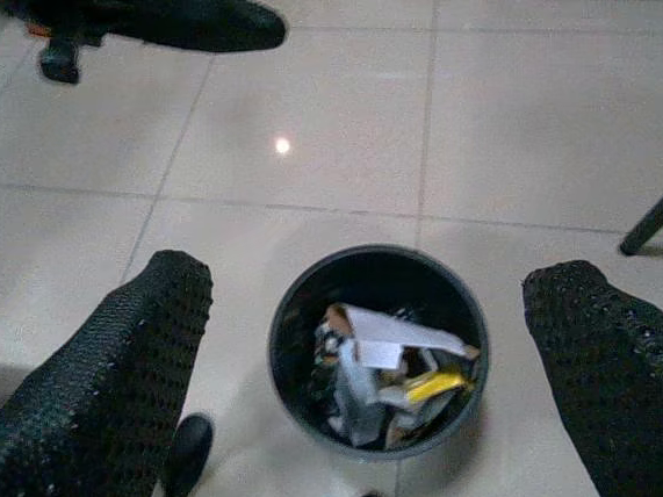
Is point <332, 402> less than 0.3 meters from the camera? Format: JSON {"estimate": false}
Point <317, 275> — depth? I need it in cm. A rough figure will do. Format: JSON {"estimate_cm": 61}
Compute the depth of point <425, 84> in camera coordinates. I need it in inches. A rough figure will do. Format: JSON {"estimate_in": 39}
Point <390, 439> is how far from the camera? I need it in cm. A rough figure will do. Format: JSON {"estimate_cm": 59}
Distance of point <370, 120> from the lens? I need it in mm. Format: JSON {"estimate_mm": 972}
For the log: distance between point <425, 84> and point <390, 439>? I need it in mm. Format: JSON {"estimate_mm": 732}
